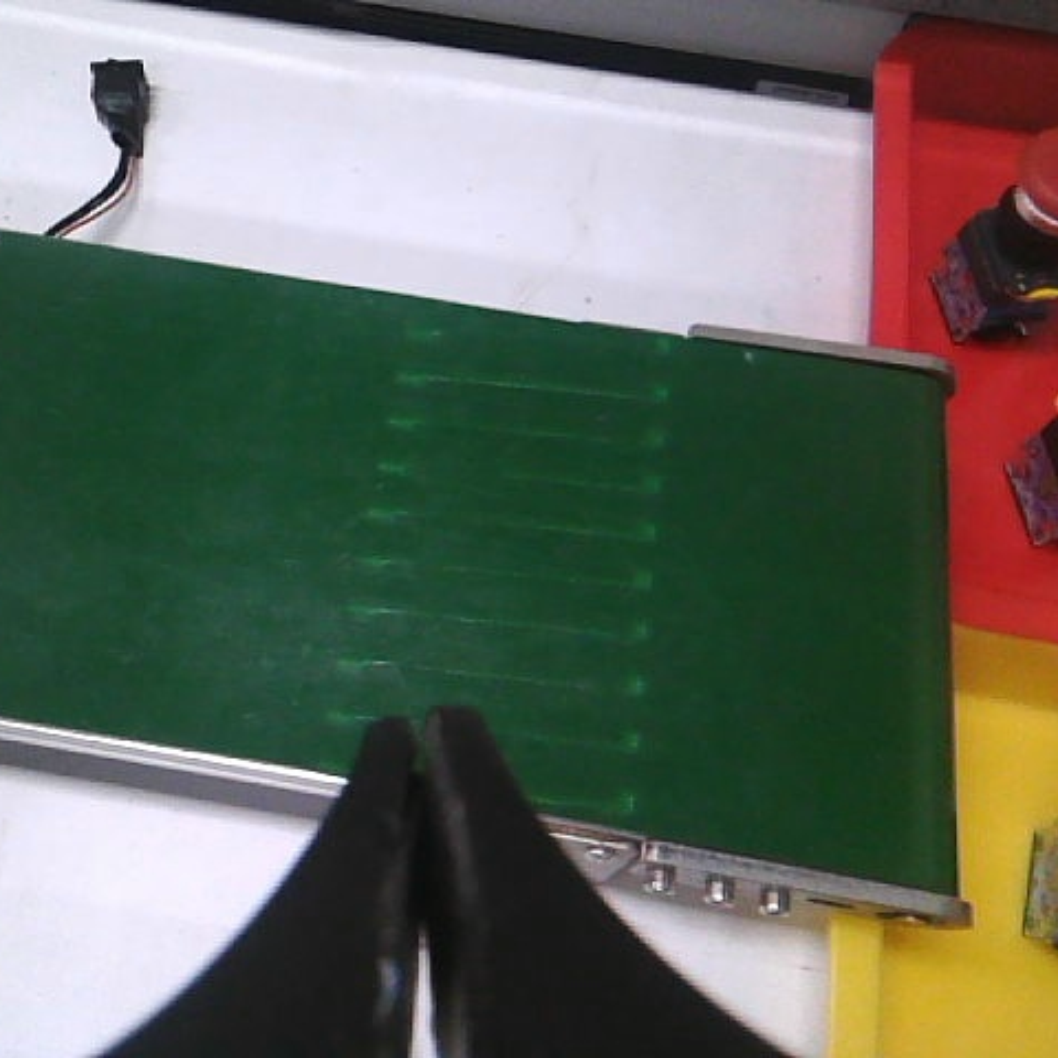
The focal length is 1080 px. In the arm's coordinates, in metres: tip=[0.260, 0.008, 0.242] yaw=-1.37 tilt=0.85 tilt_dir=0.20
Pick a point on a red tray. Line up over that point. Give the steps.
Red tray: pixel (922, 309)
Where the gripper would land: (448, 961)
Offset right in the picture ≈ 0.184 m
Offset up in the picture ≈ 0.228 m
Picture right, in the arm's axes = (cos(yaw), sin(yaw)) = (cos(-1.37), sin(-1.37)) = (0.199, -0.980)
Picture up, in the arm's axes = (-sin(yaw), cos(yaw)) = (0.980, 0.199)
Move = offset right × picture right + offset up × picture up = 0.184 × (0.199, -0.980) + 0.228 × (0.980, 0.199) = (0.260, -0.135) m
Goal = tip + move = (0.260, 0.008) + (0.260, -0.135) = (0.520, -0.127) m
Length of the move = √(0.260² + (-0.135)²) = 0.293 m
Already lined up (within 0.02 m)? 0.293 ≥ 0.02, so no
